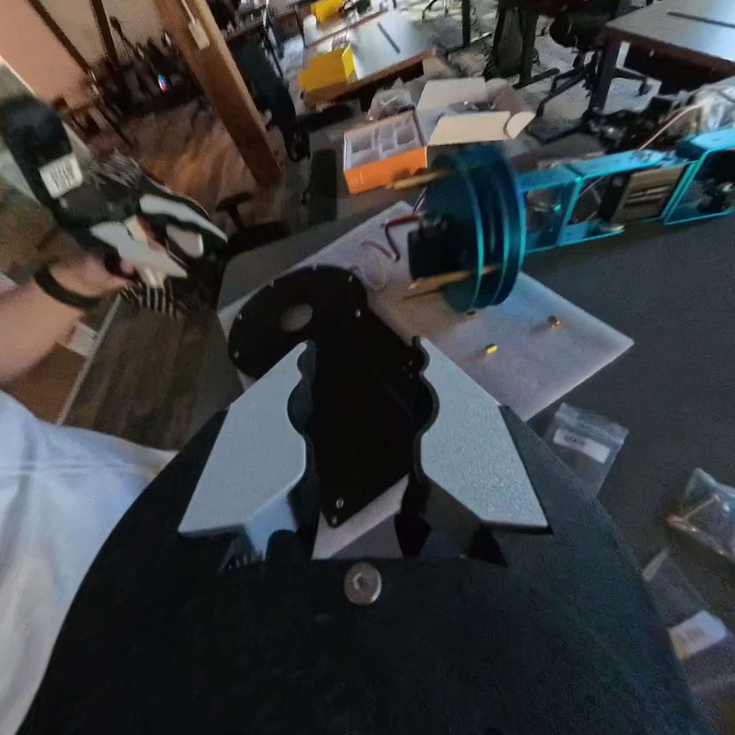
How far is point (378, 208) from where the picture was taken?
423 mm

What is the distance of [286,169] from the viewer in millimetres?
3189

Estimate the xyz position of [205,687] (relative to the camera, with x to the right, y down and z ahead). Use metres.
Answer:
(-0.021, 0.042, 0.040)

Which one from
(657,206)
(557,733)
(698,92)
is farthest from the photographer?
(698,92)

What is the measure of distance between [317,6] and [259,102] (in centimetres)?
99.1

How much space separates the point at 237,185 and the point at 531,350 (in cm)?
398.5

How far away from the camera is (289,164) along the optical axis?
324.1cm

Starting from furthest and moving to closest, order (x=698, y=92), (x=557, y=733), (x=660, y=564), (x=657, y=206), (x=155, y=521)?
(x=698, y=92), (x=657, y=206), (x=660, y=564), (x=155, y=521), (x=557, y=733)

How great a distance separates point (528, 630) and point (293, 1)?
23.088 feet

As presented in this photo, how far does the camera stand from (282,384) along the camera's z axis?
10.2 cm

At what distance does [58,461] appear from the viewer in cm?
26.8

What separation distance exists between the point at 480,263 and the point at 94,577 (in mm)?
218

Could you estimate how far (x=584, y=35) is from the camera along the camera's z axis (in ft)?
5.907

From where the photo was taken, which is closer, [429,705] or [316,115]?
[429,705]

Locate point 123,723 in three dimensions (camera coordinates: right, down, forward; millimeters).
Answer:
(-30, 43, 38)

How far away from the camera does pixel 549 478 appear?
7.2 cm

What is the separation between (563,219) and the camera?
249 millimetres

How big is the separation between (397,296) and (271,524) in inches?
10.94

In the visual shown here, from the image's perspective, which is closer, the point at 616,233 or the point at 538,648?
the point at 538,648

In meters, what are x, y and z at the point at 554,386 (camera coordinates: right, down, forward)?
(0.136, 0.014, 0.226)

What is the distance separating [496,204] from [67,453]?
0.403m

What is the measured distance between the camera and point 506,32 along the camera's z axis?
8.713 ft

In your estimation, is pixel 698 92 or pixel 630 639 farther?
pixel 698 92
